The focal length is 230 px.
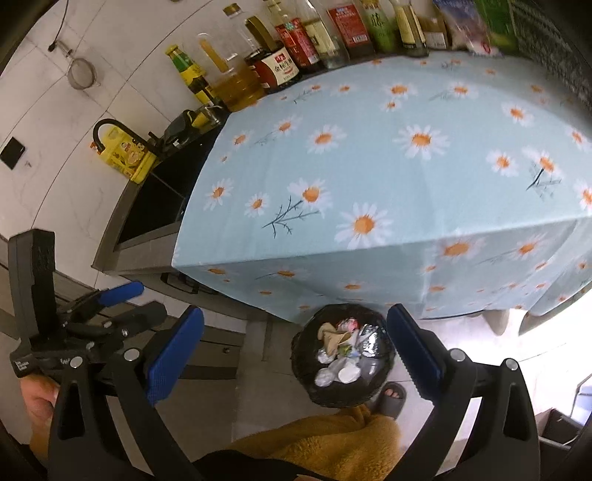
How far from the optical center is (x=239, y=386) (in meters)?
1.068

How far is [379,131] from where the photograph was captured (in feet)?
0.812

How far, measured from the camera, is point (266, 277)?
0.323 meters

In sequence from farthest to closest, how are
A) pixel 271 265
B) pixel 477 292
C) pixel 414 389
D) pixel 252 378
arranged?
pixel 252 378, pixel 414 389, pixel 477 292, pixel 271 265

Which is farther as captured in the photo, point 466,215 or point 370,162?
point 370,162

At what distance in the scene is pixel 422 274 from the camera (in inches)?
9.43

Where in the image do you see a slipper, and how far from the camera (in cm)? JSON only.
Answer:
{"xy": [389, 402], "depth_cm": 71.8}

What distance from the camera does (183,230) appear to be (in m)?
0.351

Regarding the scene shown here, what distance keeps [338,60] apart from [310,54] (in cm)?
6.5

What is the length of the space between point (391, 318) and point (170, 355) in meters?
0.105

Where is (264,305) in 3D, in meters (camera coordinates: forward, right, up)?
(0.496, -0.065, -0.133)

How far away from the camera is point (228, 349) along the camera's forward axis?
106.4 cm

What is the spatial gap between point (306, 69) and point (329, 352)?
68.4 centimetres

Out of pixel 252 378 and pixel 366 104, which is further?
pixel 252 378

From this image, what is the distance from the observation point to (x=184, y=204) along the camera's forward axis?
786mm

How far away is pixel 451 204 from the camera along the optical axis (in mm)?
170

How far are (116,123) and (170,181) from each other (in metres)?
0.312

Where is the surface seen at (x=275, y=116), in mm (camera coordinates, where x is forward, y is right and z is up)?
(384, -34, 247)
